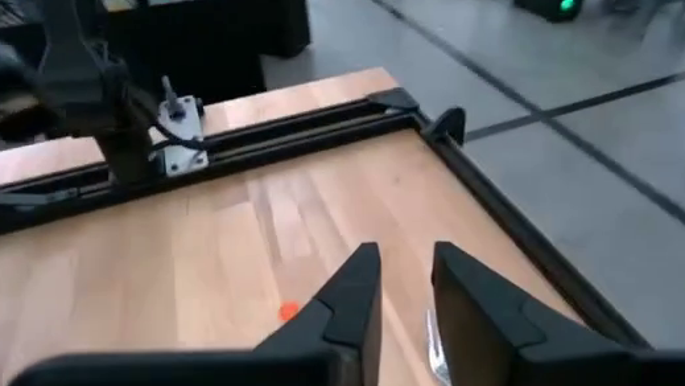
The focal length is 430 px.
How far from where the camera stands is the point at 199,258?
1.508 feet

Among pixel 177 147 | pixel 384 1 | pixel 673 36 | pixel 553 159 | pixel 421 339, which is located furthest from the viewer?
pixel 384 1

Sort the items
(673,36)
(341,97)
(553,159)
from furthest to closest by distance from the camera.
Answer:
(673,36)
(553,159)
(341,97)

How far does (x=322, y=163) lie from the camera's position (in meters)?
0.573

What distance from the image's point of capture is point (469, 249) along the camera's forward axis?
0.440m

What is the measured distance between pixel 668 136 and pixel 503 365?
2501 millimetres

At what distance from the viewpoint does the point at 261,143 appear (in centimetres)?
59.5

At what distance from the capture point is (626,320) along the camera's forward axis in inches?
13.71

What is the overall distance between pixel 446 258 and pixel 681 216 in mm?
1975

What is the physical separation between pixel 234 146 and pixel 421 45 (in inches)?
104.86

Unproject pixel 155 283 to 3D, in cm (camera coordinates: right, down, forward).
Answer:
(-18.8, 9.1, 43.7)

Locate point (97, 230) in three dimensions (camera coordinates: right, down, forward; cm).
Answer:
(-28.3, 4.4, 50.5)

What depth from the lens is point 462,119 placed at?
58.4 centimetres

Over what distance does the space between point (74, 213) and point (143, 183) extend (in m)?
0.086

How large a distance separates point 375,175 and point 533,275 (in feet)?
0.734

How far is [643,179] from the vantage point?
1.778 m

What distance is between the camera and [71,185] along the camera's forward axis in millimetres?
555

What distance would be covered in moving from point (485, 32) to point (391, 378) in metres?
3.230

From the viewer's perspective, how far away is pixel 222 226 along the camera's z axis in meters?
0.495

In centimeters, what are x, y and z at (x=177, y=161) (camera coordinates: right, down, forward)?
(-20.9, -3.9, 55.5)

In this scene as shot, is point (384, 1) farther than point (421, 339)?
Yes

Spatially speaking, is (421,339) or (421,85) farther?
(421,85)

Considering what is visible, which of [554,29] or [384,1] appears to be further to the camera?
[384,1]
